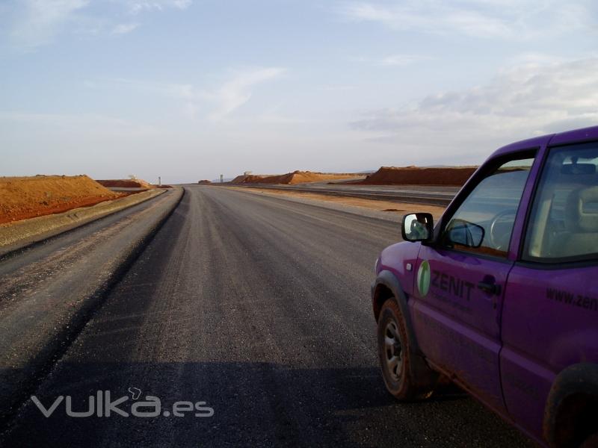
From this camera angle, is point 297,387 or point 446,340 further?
point 297,387

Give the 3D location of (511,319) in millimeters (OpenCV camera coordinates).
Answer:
(1022, 458, 2330)

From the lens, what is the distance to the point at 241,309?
657 centimetres

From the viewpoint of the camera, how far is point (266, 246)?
41.5ft

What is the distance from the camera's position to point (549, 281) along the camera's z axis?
210cm

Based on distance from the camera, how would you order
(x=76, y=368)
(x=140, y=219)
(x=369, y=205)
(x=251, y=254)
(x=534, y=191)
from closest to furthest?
(x=534, y=191) < (x=76, y=368) < (x=251, y=254) < (x=140, y=219) < (x=369, y=205)

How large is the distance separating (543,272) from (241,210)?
2490cm

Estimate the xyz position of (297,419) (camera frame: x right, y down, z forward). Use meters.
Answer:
(-0.01, 1.42, 3.53)

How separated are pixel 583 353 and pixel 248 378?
302 cm

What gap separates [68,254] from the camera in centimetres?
1204

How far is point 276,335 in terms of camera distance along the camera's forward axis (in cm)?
547

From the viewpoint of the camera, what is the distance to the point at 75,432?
11.3 feet

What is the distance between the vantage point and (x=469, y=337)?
2766mm

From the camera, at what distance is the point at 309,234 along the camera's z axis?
49.1ft

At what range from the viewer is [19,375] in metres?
4.50

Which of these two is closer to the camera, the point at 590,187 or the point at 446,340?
the point at 590,187

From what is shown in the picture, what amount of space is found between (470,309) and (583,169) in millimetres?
937

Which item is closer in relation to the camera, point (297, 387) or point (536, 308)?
point (536, 308)

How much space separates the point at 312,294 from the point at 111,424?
13.3 feet

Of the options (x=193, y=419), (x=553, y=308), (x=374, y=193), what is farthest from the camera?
(x=374, y=193)

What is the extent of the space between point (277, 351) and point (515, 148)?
3.16m

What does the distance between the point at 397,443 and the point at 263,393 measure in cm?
123

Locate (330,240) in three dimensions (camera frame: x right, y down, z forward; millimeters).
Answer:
(868, 450, 13562)
